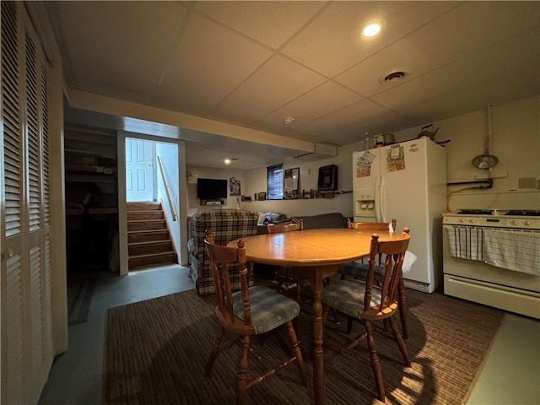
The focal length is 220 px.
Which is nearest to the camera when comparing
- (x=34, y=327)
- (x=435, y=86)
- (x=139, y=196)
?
(x=34, y=327)

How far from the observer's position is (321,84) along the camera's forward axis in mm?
2080

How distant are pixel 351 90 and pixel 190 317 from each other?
8.94 ft

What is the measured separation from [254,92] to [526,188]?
312cm

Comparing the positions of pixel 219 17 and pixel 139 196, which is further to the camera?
pixel 139 196

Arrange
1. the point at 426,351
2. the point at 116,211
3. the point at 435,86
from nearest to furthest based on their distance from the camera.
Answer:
the point at 426,351
the point at 435,86
the point at 116,211

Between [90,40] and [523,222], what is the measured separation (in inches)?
148

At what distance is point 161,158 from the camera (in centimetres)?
478

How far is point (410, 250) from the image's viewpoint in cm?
268

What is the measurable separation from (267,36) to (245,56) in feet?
0.83

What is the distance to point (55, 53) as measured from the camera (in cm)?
152

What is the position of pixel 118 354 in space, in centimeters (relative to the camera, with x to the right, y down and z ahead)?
(-108, 109, 157)

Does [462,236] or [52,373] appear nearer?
[52,373]

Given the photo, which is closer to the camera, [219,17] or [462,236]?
[219,17]

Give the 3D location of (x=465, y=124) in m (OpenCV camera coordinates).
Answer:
(2.50, -1.00, 2.80)

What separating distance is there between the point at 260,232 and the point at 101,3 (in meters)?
2.55

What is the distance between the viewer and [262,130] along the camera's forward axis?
3.35 m

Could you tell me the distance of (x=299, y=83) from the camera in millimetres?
2043

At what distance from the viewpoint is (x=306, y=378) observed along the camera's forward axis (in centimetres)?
131

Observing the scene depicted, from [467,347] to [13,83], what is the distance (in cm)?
313

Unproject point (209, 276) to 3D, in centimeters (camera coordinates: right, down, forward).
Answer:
(-72, 88, 260)

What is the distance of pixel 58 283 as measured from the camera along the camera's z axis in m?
1.58

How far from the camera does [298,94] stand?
228 centimetres
